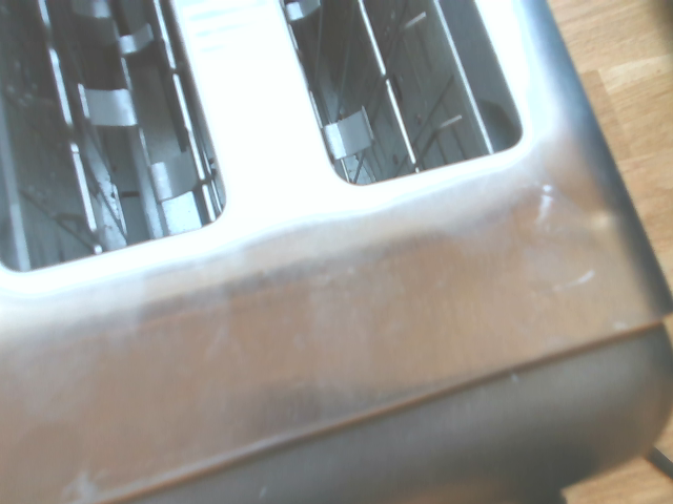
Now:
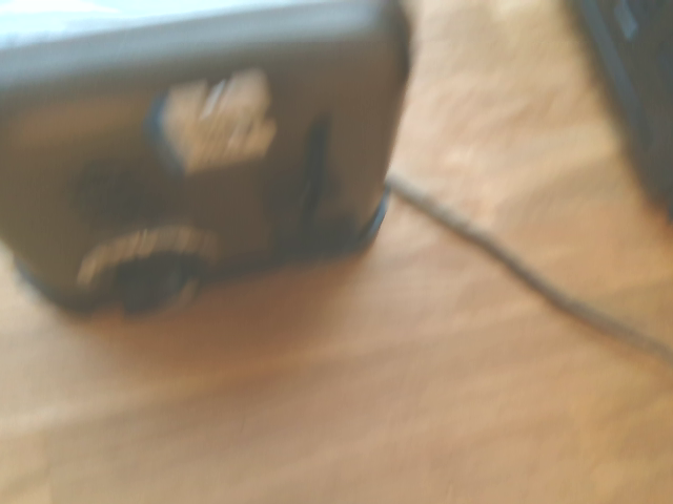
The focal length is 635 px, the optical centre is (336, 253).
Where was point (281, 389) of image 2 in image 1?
out of view
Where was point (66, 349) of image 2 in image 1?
out of view
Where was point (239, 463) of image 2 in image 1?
out of view
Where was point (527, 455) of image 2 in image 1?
out of view
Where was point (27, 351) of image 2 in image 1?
out of view
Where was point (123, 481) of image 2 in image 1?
out of view
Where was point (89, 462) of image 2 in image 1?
out of view
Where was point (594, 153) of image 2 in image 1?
out of view
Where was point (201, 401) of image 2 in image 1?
out of view
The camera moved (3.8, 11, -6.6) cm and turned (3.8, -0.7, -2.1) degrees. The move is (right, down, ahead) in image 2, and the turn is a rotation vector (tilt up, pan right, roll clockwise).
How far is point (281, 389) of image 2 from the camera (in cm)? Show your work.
Match in image 1: out of view, so can't triangulate
Depth: about 30.6 cm
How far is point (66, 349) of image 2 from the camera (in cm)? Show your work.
Match in image 1: out of view, so can't triangulate
Depth: about 29.8 cm
